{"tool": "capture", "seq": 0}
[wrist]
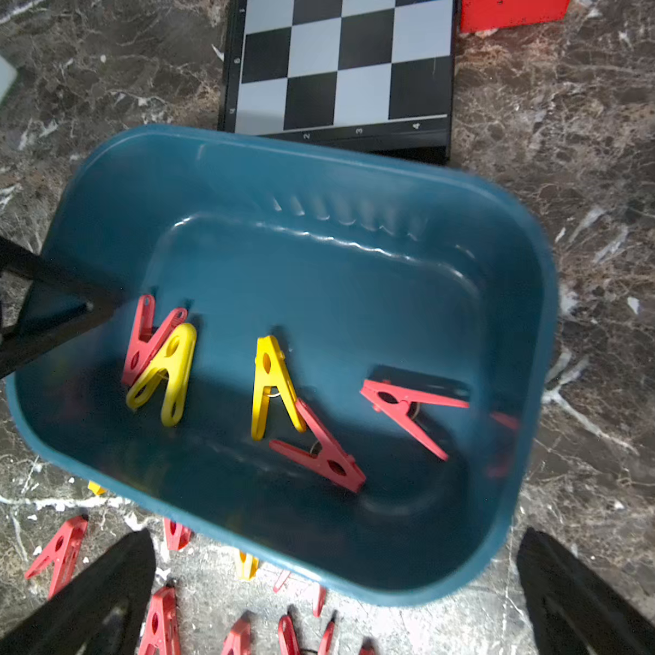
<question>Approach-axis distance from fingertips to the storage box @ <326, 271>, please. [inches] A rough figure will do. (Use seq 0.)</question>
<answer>6in.</answer>
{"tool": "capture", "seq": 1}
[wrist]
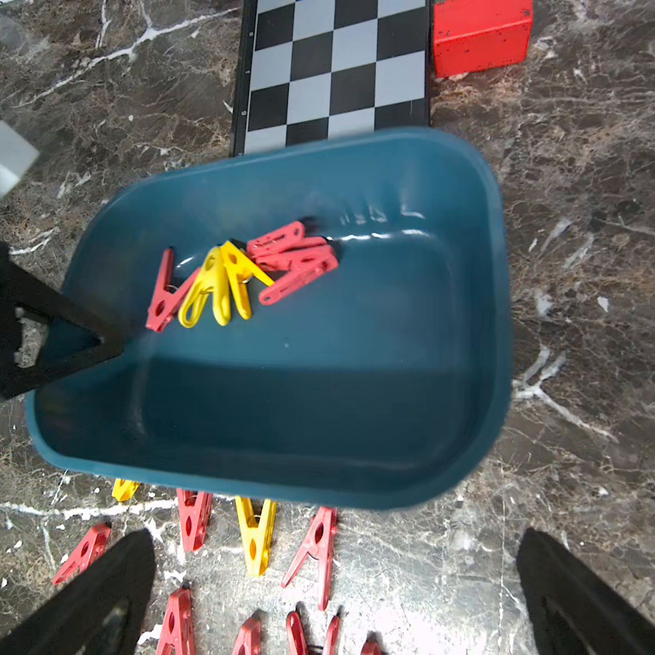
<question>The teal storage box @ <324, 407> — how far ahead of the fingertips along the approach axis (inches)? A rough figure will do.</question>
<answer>5in.</answer>
